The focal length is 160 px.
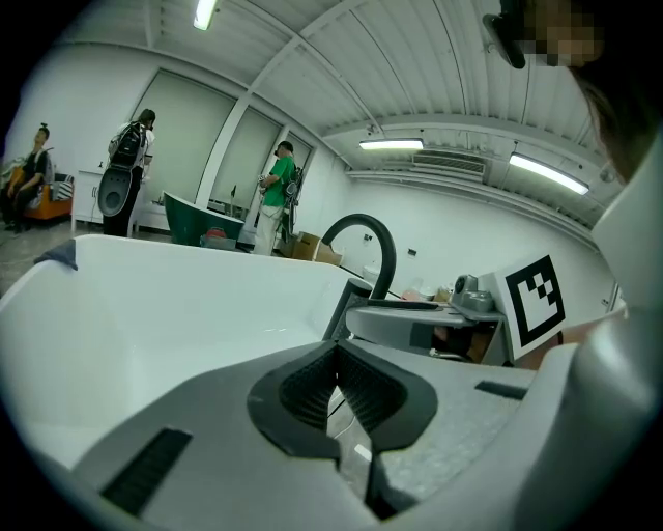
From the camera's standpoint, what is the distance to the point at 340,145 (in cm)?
319.7

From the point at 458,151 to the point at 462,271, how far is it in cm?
209.5

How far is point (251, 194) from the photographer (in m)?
2.747

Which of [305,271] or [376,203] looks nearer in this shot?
[305,271]

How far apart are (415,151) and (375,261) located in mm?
2484

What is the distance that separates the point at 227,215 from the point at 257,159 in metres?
1.226

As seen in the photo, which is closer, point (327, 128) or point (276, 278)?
point (276, 278)

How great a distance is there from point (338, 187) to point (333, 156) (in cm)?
81.1

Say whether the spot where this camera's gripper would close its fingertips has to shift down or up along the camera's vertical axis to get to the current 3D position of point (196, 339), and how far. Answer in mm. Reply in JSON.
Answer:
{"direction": "down", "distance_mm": 326}

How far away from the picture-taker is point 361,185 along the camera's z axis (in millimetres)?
4054

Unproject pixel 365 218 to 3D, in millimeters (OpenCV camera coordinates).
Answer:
(64, -88, 297)

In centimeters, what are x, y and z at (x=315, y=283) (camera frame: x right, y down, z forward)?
(-12.5, 14.9, 113.4)

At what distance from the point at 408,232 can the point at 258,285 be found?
10.704ft

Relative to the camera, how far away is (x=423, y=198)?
3.022 metres

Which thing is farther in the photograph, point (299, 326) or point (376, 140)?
point (376, 140)

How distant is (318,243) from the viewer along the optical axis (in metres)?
2.609

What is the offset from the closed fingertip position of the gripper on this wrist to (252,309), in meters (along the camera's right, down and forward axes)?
(-0.459, 0.207, 0.697)

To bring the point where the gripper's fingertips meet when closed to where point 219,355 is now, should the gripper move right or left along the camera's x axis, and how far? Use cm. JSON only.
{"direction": "left", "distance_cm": 56.9}

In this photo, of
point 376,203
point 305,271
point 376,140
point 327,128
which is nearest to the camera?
point 305,271

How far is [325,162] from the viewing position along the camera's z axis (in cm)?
340.0

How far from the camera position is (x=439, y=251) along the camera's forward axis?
2.780 meters

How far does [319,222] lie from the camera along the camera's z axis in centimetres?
394.8

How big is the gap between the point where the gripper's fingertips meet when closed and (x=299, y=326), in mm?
1064

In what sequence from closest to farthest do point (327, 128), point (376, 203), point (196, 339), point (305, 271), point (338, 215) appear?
point (196, 339) → point (305, 271) → point (327, 128) → point (376, 203) → point (338, 215)

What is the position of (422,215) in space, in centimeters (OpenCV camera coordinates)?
(192.6, -103.7, 303.1)

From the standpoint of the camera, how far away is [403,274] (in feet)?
10.576

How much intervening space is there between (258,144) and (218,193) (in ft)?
3.940
